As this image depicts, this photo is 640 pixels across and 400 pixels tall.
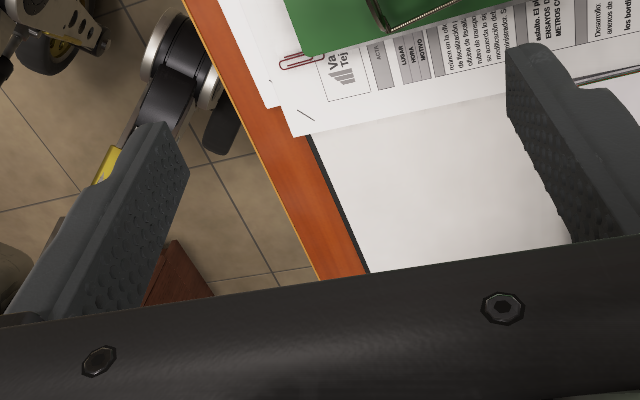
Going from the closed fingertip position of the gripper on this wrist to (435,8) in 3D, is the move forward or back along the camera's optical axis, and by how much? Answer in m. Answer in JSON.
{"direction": "forward", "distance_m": 0.082}

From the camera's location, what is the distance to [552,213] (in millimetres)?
326

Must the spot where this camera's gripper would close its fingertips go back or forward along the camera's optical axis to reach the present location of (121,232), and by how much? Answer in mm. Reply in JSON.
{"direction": "back", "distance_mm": 33}

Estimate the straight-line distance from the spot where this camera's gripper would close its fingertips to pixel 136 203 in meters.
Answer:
0.060

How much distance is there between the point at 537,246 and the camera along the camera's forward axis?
34.4cm

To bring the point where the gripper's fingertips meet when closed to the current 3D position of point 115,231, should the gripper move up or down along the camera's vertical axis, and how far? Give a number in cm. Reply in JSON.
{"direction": "down", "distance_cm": 3.1}

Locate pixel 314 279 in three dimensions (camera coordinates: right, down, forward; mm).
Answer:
(-16, 231, 1512)

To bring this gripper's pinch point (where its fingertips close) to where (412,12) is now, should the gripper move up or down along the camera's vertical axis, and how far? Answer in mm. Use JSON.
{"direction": "up", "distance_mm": 64}

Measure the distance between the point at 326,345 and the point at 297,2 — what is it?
219mm

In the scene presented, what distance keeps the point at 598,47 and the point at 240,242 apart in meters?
1.264

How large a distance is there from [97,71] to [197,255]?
0.583 m

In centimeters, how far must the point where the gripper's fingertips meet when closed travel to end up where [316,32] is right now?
12.2

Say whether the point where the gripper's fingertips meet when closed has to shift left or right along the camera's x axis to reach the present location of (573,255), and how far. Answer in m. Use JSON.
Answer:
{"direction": "right", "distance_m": 0.026}

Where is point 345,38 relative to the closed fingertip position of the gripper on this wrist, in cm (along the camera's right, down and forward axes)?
(0.9, -5.6, 10.7)

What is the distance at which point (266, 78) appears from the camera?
0.291 metres

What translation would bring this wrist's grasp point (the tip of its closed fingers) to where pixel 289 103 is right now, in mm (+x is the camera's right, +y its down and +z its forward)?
(-21, -31, 147)

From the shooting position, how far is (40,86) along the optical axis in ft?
3.961

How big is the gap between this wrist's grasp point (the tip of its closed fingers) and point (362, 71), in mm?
138

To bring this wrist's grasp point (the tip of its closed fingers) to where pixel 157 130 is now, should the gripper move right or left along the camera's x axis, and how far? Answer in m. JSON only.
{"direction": "left", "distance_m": 0.050}

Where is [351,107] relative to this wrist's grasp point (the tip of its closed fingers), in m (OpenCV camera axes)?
(0.014, -0.028, 0.144)
